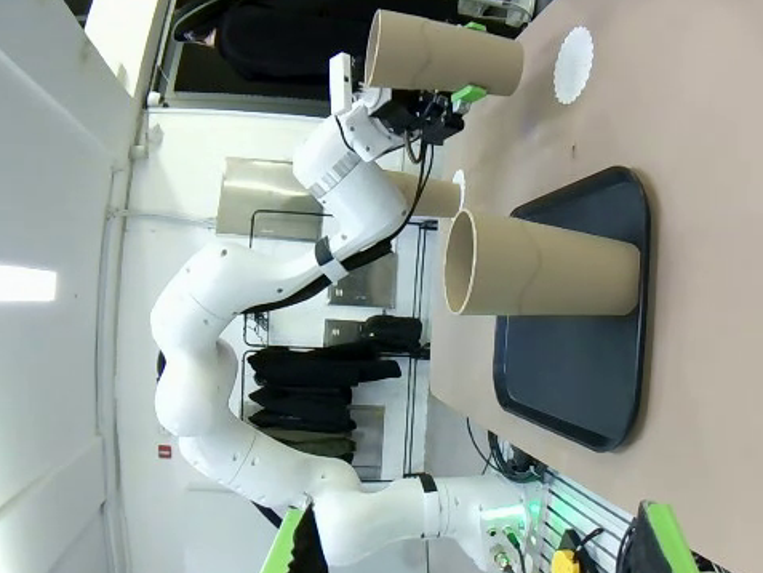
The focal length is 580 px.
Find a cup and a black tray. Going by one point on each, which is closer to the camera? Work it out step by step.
Cup: at (511, 266), depth: about 43.2 cm
Black tray: at (567, 370), depth: about 61.4 cm
Depths: 43.2 < 61.4
Answer: cup
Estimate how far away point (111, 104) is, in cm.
319.7
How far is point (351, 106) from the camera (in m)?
0.662
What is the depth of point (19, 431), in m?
2.443
